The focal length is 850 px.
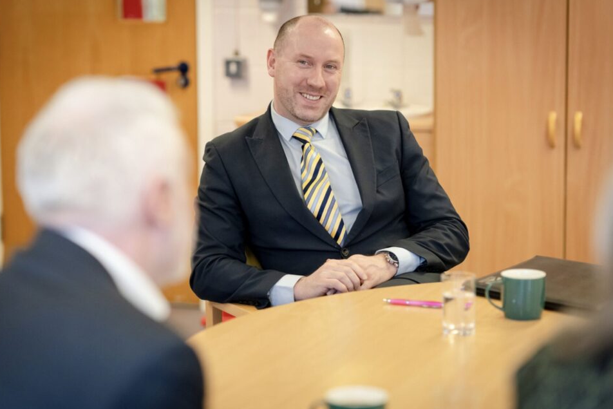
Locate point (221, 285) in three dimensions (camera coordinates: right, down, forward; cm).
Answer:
(-23, 22, 225)

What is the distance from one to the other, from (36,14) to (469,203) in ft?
8.11

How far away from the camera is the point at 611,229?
838mm

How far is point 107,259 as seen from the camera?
1.03 m

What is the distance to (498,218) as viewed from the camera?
3510 mm

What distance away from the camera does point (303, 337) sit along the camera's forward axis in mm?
1634

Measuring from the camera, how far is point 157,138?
41.8 inches

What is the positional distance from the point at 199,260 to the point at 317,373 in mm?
971

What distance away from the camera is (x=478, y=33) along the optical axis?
3.43 meters

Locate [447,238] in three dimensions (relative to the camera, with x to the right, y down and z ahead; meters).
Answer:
(0.42, 0.10, 2.51)

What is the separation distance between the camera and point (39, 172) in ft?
3.40

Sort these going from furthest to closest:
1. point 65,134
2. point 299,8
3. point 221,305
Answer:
point 299,8 → point 221,305 → point 65,134

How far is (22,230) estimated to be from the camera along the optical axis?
4621 mm

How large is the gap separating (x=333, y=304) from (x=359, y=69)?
99.0 inches

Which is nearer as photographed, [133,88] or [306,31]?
[133,88]

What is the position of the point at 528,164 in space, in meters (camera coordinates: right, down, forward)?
(0.91, -0.16, 3.45)

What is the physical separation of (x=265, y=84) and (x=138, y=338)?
11.3 feet

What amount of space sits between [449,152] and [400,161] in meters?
0.90

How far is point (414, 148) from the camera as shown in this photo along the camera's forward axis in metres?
2.67

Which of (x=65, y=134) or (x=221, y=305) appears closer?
(x=65, y=134)

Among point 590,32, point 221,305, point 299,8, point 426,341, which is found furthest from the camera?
point 299,8

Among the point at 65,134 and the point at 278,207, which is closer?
the point at 65,134

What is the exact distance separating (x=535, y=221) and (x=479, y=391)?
2.24 metres
